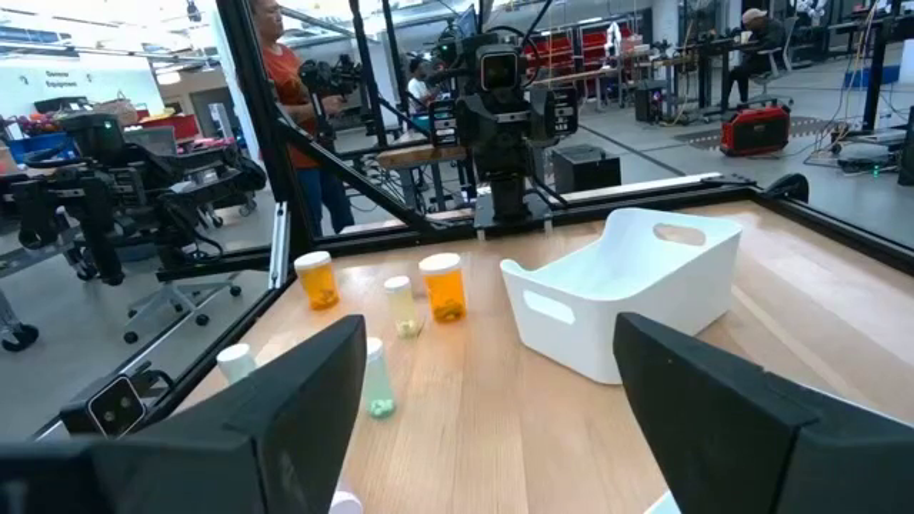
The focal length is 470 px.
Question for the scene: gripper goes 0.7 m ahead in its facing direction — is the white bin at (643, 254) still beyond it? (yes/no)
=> No
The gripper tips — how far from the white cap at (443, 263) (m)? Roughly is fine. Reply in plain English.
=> The separation between the fingertips and the white cap at (443, 263) measures 0.40 m.
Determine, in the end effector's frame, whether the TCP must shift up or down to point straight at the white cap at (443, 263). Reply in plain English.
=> For pointing at the white cap at (443, 263), the required vertical shift in gripper coordinates is down.
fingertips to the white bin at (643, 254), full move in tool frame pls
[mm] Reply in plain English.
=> The hand-frame displacement from the fingertips to the white bin at (643, 254) is 189 mm to the right, 116 mm down and 372 mm forward.
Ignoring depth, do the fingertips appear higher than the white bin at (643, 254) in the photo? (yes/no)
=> No.
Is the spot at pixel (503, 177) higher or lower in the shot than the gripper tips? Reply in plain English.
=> The spot at pixel (503, 177) is higher in the shot.
